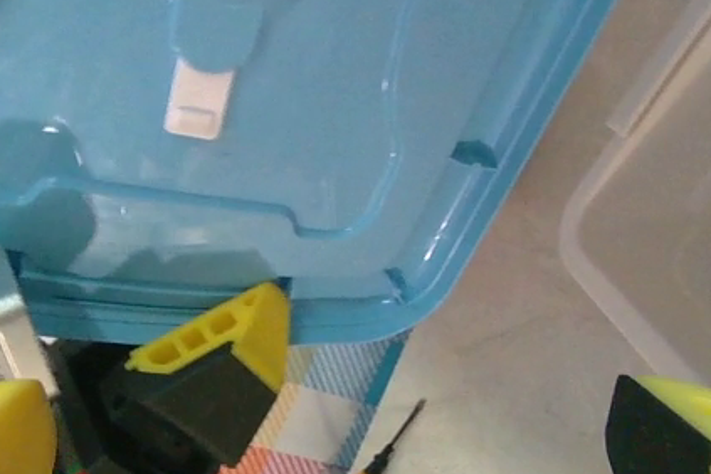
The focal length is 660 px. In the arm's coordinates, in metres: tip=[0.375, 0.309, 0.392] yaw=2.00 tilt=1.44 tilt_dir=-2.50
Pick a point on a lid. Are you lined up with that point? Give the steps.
Lid: pixel (187, 29)
Where the gripper would land, going straight down: right of the picture
Error right in the picture: about -0.033 m
Error up in the picture: about 0.132 m
Picture right, in the arm's axes = (cos(yaw), sin(yaw)) = (cos(2.00), sin(2.00)) = (-0.416, 0.909)
Picture up, in the arm's axes = (-sin(yaw), cos(yaw)) = (-0.909, -0.416)
Move = error right * picture right + error up * picture up = -0.033 * (-0.416, 0.909) + 0.132 * (-0.909, -0.416) = (-0.106, -0.085) m
Target = tip + move = (0.375, 0.309) + (-0.106, -0.085) = (0.269, 0.224) m
Distance to move = sqrt((-0.106)^2 + (-0.085)^2) = 0.136 m
Lined up (within 0.02 m)? 0.136 >= 0.02, so no
